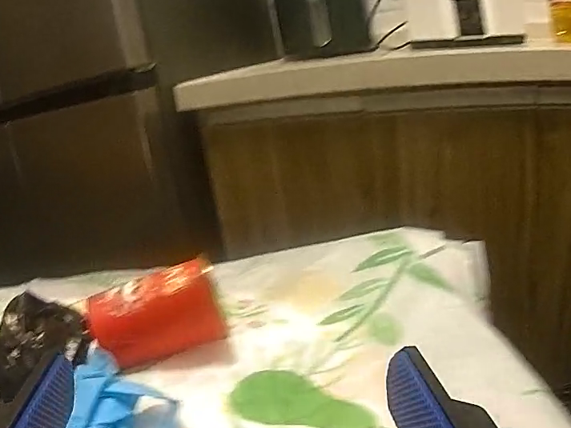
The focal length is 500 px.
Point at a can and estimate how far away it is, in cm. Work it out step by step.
Location: (155, 319)
Opposite edges: (93, 338), (216, 294)
Apparent size = √((216 - 93)² + (338 - 294)²) = 131 px
Physical size ≈ 8.4 cm
Depth = focal length · physical size / apparent size = 500 · 8.4 / 131 = 32.1 cm
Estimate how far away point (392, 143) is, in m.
0.798
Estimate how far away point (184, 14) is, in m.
0.954
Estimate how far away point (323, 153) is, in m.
0.862
